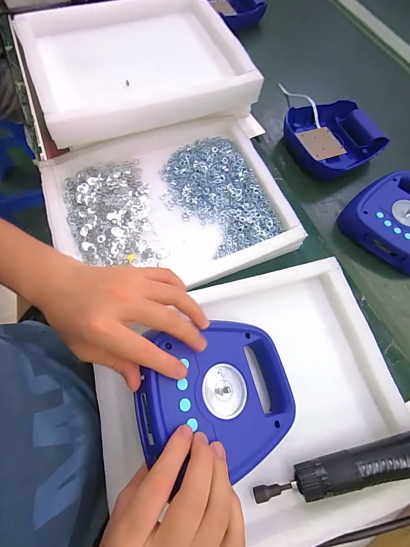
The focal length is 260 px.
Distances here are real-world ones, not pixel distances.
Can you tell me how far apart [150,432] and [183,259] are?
8.95 inches

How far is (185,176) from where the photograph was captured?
1.495 ft

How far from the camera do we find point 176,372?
0.818 ft

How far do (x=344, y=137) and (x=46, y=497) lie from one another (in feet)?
2.280

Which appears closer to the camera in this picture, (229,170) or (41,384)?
(41,384)

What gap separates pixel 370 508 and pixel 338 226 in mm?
390

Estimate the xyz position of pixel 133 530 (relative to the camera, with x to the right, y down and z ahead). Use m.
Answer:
(-0.048, 0.174, 0.179)

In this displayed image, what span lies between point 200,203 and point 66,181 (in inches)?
8.89

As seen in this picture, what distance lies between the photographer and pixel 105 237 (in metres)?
0.406

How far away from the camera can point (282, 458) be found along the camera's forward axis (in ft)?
1.007

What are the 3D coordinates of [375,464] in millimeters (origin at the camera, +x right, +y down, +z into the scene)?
(182, 204, 282)

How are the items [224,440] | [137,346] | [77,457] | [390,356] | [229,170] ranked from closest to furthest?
[137,346]
[224,440]
[77,457]
[390,356]
[229,170]

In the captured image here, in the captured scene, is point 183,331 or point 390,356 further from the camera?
point 390,356

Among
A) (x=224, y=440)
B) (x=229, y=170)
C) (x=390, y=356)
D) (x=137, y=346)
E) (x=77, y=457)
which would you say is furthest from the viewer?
(x=229, y=170)

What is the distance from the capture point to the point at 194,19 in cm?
50.6

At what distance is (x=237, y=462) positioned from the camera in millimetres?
246

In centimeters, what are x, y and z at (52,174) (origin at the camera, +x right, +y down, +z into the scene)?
(-24.4, -15.8, 42.2)

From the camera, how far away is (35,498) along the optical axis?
9.02 inches

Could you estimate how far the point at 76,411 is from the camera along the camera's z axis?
0.987ft

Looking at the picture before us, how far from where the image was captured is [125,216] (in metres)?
0.425

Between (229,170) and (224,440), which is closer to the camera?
(224,440)

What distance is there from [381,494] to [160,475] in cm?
25.5

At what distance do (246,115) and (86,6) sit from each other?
354mm
